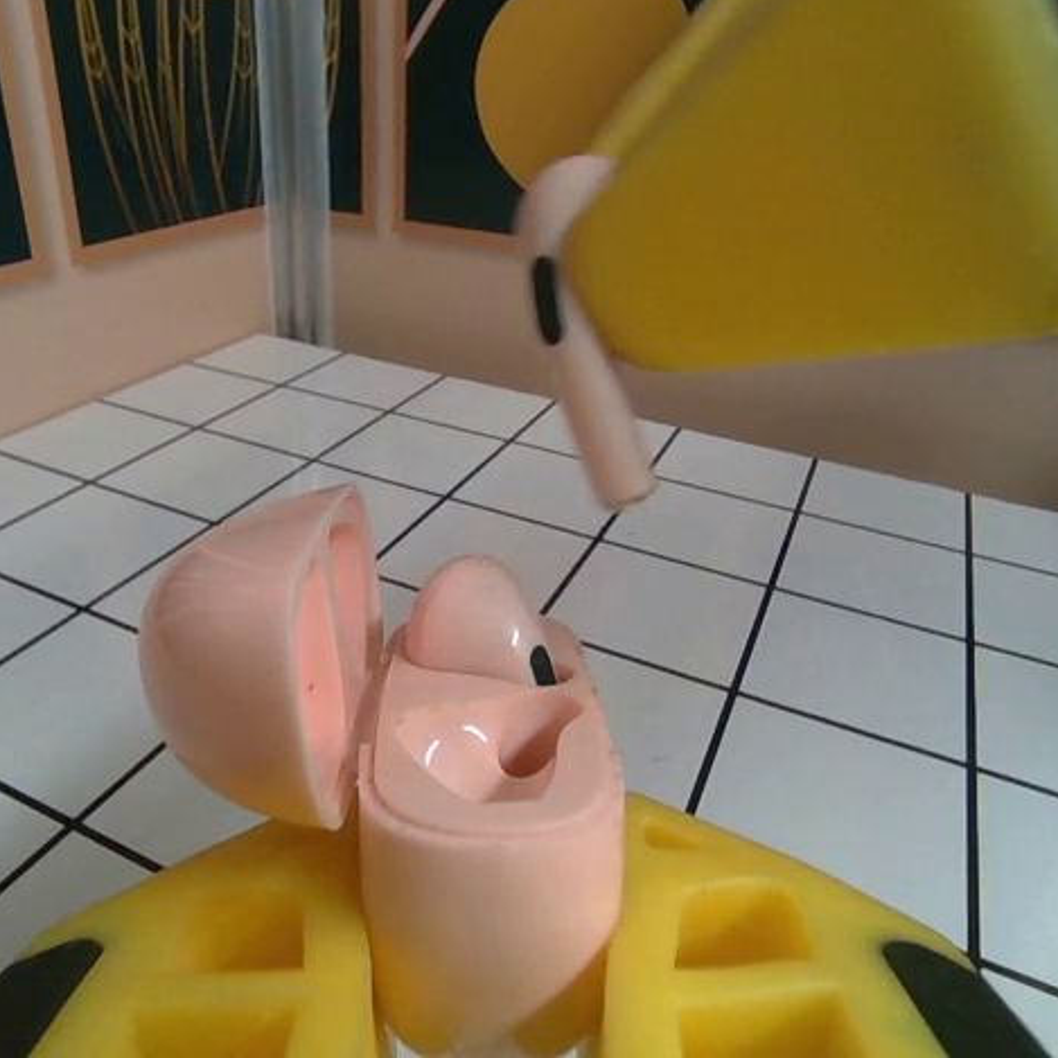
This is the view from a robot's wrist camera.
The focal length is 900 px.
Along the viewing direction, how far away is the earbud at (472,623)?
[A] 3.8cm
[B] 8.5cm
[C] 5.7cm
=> [B]
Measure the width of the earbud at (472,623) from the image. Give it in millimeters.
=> 13mm
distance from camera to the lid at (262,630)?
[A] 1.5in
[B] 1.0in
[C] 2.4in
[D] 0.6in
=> [C]
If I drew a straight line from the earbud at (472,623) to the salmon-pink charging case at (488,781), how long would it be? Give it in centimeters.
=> 1.7cm
